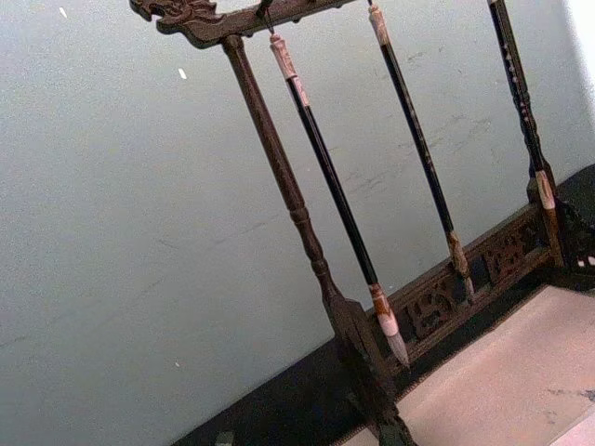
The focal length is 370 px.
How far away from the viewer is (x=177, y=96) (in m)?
0.367

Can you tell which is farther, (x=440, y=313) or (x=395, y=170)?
(x=395, y=170)

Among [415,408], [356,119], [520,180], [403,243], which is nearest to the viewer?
[415,408]

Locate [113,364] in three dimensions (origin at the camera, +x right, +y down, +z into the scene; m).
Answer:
(-0.196, 0.156, 0.384)

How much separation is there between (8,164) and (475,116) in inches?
21.23

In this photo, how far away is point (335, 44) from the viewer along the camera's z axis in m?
0.416

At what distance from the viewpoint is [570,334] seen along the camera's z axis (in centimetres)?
33.6

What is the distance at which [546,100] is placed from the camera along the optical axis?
21.21 inches

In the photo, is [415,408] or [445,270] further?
[415,408]

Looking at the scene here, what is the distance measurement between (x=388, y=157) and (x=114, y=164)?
312 mm

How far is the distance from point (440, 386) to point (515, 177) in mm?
348

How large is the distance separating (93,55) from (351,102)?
272mm

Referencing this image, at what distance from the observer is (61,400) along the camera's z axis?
372mm

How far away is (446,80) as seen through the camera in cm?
47.4

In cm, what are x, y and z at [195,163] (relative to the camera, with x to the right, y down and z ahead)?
(-10.8, -5.7, 38.3)

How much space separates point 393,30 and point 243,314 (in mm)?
382

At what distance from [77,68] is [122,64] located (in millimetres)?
38

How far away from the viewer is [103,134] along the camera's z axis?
1.147 ft

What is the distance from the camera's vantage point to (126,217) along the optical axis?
0.367 metres

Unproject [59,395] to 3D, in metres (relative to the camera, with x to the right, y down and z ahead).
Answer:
(-0.245, 0.182, 0.370)

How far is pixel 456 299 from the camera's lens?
32.1 cm

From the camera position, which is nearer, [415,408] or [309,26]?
[415,408]

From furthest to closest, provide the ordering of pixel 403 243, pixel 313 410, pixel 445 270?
pixel 403 243
pixel 313 410
pixel 445 270
